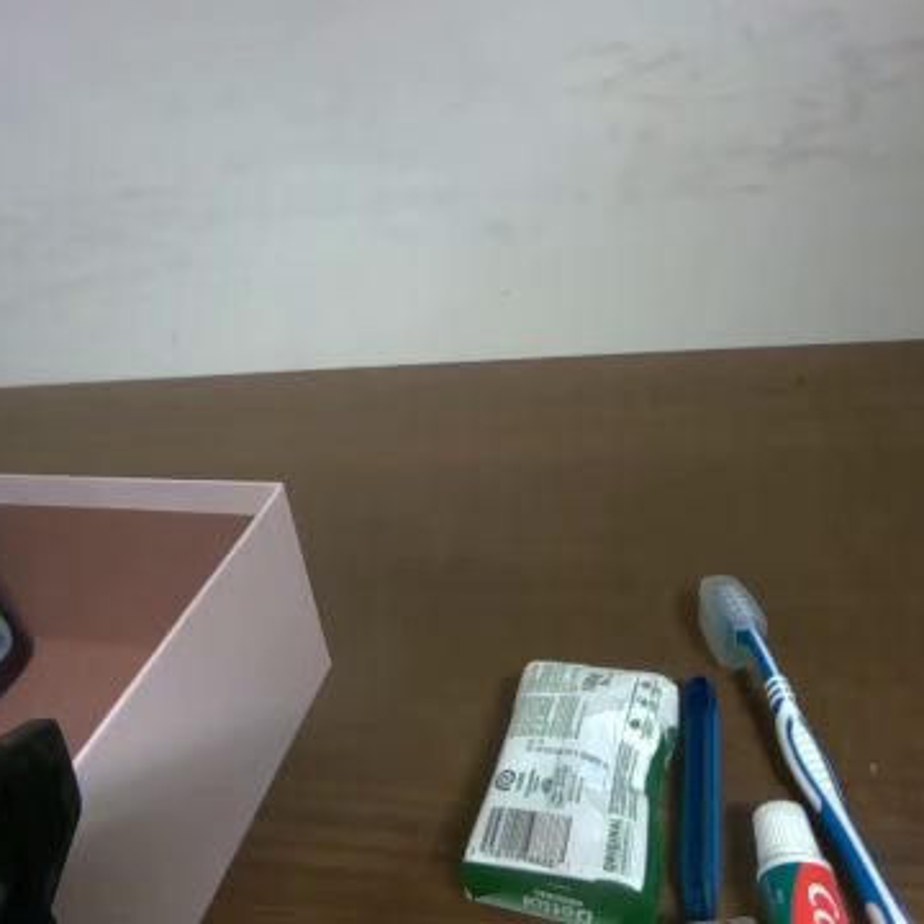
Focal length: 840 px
Someone directly in front of the camera, looking back at it, wants to face the toothpaste tube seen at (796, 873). Should they turn left or right? left
Which side of the gripper, from the camera's view, would a correct description put the toothpaste tube on, left or right? right
